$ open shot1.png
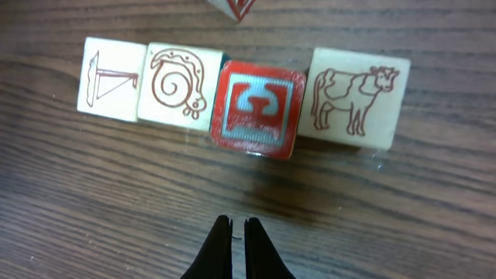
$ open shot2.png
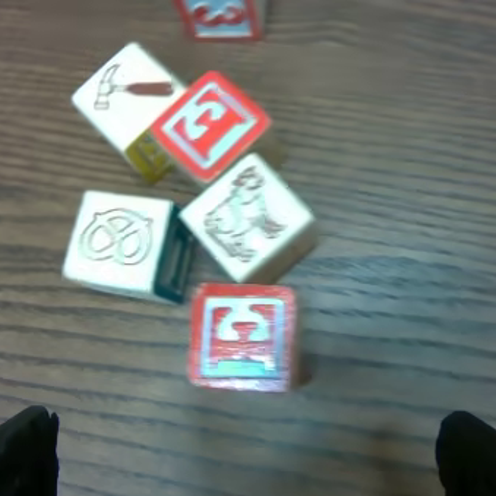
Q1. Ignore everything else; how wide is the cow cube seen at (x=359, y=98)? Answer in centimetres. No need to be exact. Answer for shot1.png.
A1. 3 cm

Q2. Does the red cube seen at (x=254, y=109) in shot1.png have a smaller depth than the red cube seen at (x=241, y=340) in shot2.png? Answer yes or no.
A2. Yes

